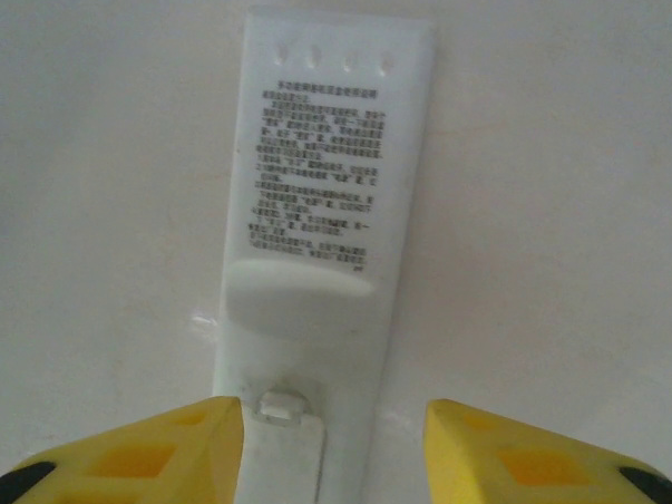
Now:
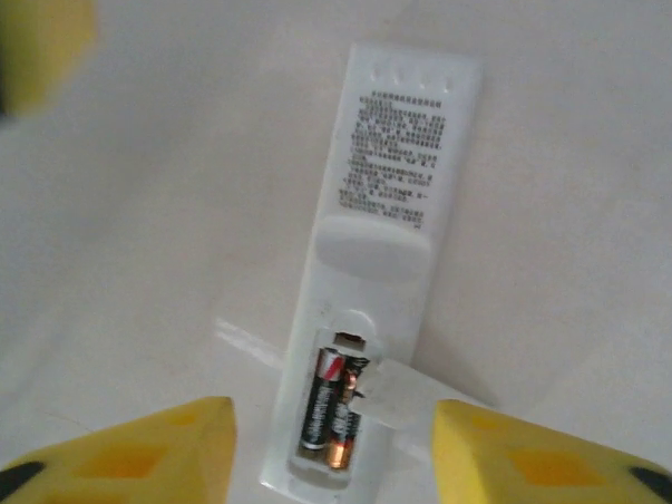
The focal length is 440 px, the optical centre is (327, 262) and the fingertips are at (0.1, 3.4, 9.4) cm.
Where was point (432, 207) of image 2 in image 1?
[378, 241]
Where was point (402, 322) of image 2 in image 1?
[350, 392]
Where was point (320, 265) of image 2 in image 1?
[234, 327]
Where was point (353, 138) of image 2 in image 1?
[260, 151]
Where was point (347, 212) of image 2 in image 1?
[261, 255]
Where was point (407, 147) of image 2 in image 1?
[334, 159]
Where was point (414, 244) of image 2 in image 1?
[356, 293]
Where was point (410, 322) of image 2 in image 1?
[361, 392]
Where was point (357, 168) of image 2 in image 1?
[268, 193]
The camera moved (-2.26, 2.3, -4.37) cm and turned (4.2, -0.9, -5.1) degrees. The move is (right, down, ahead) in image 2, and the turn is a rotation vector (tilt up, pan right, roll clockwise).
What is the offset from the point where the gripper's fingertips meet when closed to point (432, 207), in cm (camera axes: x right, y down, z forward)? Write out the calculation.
Match in image 1: (378, 241)
Lens distortion: small
With the camera's turn undone = (378, 241) rotated by (-4.2, 0.9, 5.1) degrees = (385, 278)
Shift in y = 278 - 207 = 71 px
Pixels from centre = 278 - 262 = 16 px
Depth = (focal length * move down - pixels from centre * move ahead) / shift = (440 * 2.3 - 16 * (-4.37)) / 71 = (1012 - (-69.92)) / 71 = 1081.92 / 71 = 15.2 cm
Right of the camera = (x - centre x) * depth / focal length = (432 - 327) * 15.2 / 440 = 3.6 cm
Down from the camera = (y - centre y) * depth / focal length = (207 - 262) * 15.2 / 440 = -1.9 cm
From the fingertips = (right, down, depth) - fingertips = (3.6, -1.9, 15.2) - (0.1, 3.4, 9.4) = (3.5, -5.3, 5.8) cm
Between the fingers? no
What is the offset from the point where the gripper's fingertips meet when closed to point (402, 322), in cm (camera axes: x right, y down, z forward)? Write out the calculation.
Match in image 1: (350, 392)
Lens distortion: small
With the camera's turn undone = (350, 392) rotated by (-4.2, 0.9, 5.1) degrees = (344, 430)
Shift in y = 430 - 322 = 108 px
Pixels from centre = 430 - 262 = 168 px
Depth = (focal length * move down - pixels from centre * move ahead) / shift = (440 * 2.3 - 168 * (-4.37)) / 108 = (1012 - (-734.16)) / 108 = 1746.16 / 108 = 16.2 cm
Right of the camera = (x - centre x) * depth / focal length = (402 - 327) * 16.2 / 440 = 2.8 cm
Down from the camera = (y - centre y) * depth / focal length = (322 - 262) * 16.2 / 440 = 2.2 cm
From the fingertips = (right, down, depth) - fingertips = (2.8, 2.2, 16.2) - (0.1, 3.4, 9.4) = (2.7, -1.2, 6.8) cm
Between the fingers? no
